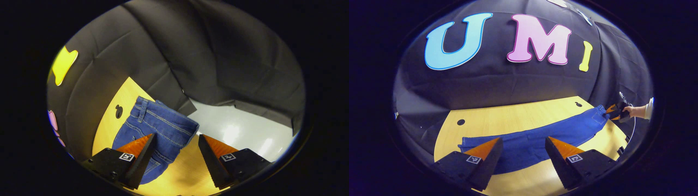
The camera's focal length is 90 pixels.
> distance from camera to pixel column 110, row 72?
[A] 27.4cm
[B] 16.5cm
A
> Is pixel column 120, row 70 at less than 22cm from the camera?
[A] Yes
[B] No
B
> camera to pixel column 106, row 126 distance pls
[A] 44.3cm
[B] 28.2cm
B
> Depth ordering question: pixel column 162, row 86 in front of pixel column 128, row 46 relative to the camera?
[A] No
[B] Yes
A
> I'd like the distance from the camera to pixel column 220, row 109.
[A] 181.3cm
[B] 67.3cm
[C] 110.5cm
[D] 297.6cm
B
